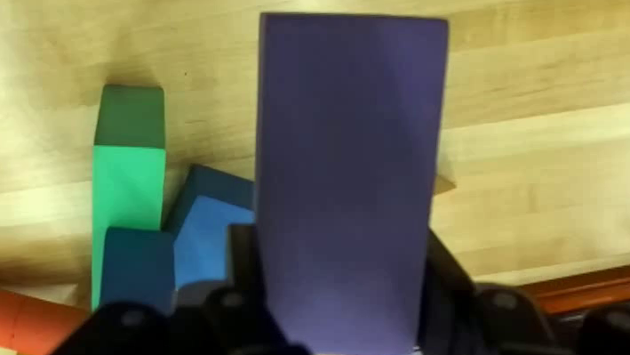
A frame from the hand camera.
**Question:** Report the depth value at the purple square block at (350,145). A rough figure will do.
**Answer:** 0.14 m.

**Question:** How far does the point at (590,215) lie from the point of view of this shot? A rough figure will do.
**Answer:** 0.50 m.

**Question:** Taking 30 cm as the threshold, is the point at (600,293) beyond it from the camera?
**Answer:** Yes.

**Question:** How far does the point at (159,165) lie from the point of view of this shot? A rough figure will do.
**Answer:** 0.33 m.

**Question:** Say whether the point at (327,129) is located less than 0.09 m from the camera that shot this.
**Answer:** No.

